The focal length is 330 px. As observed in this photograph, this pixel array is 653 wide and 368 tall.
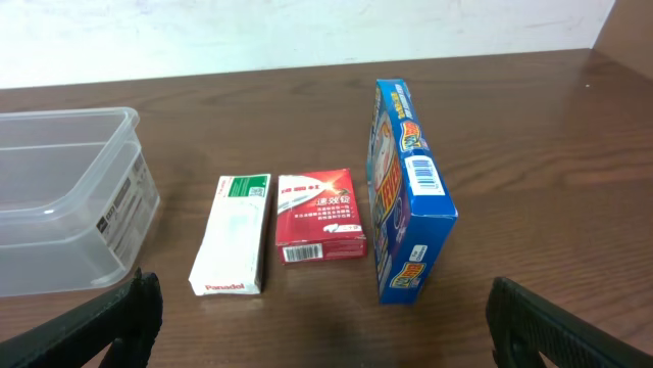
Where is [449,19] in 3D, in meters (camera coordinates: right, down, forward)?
(0.212, -0.273, 0.553)

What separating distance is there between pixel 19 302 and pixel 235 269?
0.176m

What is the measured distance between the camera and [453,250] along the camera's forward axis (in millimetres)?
282

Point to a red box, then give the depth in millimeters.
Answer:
[318, 216], 273 millimeters

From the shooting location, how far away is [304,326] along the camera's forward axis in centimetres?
23.8

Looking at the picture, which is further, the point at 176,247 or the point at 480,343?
the point at 176,247

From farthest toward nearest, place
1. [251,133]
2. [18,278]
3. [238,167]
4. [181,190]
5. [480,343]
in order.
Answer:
[251,133]
[238,167]
[181,190]
[18,278]
[480,343]

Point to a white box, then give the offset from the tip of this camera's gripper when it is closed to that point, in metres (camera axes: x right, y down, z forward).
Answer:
[236,245], offset (-0.070, 0.016, 0.170)

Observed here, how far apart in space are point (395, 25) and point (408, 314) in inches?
18.88

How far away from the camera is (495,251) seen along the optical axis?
279 millimetres

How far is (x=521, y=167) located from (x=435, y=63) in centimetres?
28.7

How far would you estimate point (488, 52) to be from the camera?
1.957 feet

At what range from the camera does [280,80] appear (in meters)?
0.549

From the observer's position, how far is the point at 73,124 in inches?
11.24

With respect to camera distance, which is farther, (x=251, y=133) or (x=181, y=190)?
(x=251, y=133)

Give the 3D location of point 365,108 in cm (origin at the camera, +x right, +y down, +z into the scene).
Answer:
(6.0, -10.4, 46.8)

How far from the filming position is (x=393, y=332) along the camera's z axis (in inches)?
9.13

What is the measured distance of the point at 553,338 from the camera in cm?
6.9

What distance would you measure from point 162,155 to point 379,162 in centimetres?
26.9
